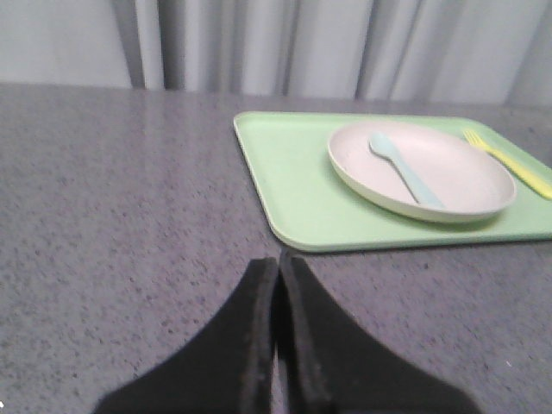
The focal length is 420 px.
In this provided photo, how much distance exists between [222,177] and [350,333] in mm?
366

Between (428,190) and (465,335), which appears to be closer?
(465,335)

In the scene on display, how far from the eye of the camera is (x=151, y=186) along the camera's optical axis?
40.6 cm

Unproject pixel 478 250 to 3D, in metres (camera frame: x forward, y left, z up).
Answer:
(0.381, -0.180, -0.056)

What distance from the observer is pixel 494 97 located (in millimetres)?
768

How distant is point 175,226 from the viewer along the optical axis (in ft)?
1.176

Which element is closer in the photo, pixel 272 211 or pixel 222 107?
pixel 272 211

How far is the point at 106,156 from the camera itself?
0.442 metres

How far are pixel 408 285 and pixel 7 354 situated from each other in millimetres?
272

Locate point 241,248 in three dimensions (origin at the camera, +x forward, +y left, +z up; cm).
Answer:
(34.5, 2.8, -5.0)

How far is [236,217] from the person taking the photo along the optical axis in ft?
1.247

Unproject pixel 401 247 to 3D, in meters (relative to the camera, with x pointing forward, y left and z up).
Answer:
(0.371, -0.109, -0.053)

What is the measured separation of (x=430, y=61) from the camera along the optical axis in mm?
704

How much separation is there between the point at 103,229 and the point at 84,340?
108 mm

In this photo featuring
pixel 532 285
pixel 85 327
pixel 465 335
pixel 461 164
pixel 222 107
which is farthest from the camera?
pixel 222 107

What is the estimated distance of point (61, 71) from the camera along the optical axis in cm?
57.3

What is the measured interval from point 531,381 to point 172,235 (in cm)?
27.2

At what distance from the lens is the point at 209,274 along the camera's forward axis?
31.5 centimetres

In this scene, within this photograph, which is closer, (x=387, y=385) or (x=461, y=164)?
(x=387, y=385)

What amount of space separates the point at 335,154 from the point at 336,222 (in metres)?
0.112

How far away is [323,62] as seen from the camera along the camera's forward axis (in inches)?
26.01

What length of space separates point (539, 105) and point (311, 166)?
21.96 inches

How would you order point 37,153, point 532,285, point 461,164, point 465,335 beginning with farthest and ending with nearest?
point 461,164 > point 37,153 > point 532,285 > point 465,335
